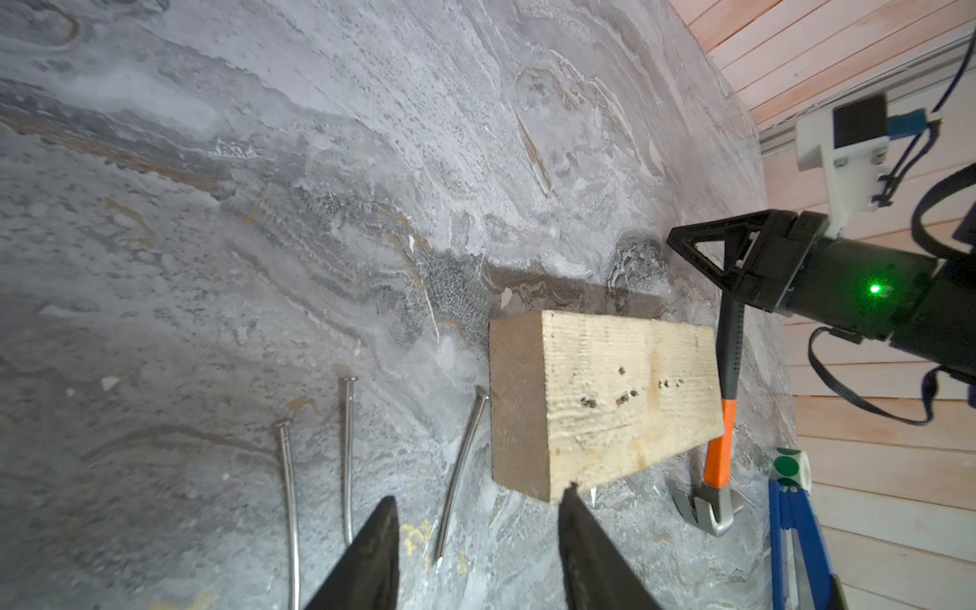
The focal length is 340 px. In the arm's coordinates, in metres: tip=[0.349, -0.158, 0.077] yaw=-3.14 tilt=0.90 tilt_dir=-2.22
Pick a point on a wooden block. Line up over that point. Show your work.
Wooden block: at (605, 386)
Going straight down, the gripper lands at: (391, 466)
Offset right in the picture ~ 0.094 m
Offset up in the picture ~ 0.030 m
Picture right, in the arm's axes = (cos(yaw), sin(yaw)) = (cos(-3.14), sin(-3.14)) = (-1.000, -0.002)
Picture up, in the arm's axes = (-sin(yaw), cos(yaw)) = (0.002, -1.000)
Move = offset right * picture right + offset up * picture up = 0.094 * (-1.000, -0.002) + 0.030 * (0.002, -1.000) = (-0.094, -0.030) m
New position = tip + move = (0.349, -0.158) + (-0.094, -0.030) = (0.255, -0.188) m
Distance to move = sqrt((-0.094)**2 + (-0.030)**2) = 0.099 m
Lined up to begin with (within 0.02 m)? 0.099 >= 0.02, so no
